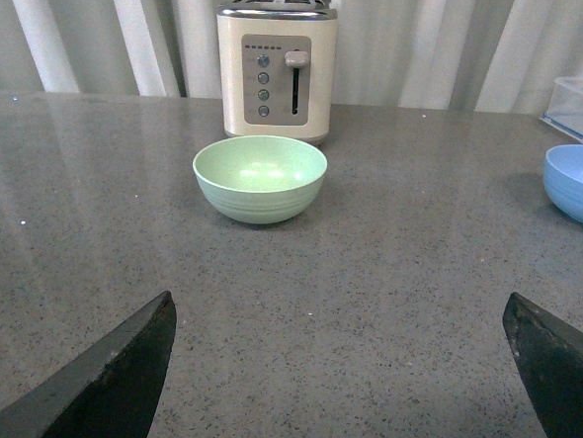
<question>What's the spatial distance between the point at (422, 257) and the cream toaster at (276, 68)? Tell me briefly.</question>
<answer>Around 11.5 inches.</answer>
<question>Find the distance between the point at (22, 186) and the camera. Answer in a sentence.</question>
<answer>It's about 18.2 inches away.</answer>
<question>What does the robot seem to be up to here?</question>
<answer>Possibly approaching a bowl</answer>
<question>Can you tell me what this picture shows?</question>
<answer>A cream toaster stands on a dark speckled surface behind a pale green bowl, with part of a blue bowl at the right edge and dark gripper fingers in the foreground.</answer>
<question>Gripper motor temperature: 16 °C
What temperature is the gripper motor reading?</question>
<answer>The gripper motor temperature reads 16 °C.</answer>
